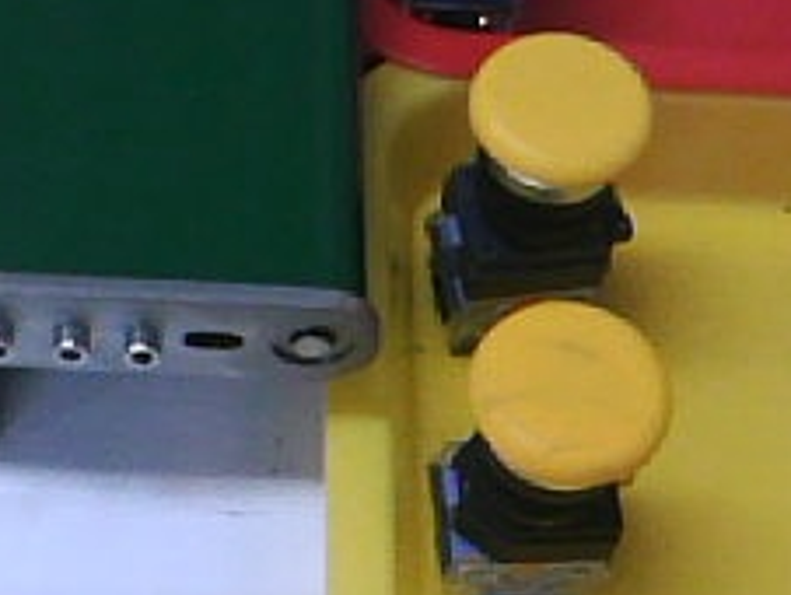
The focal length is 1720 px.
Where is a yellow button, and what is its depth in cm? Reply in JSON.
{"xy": [568, 386], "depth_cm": 31.7}
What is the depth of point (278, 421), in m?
0.397
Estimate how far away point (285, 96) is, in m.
0.356
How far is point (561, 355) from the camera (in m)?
0.320
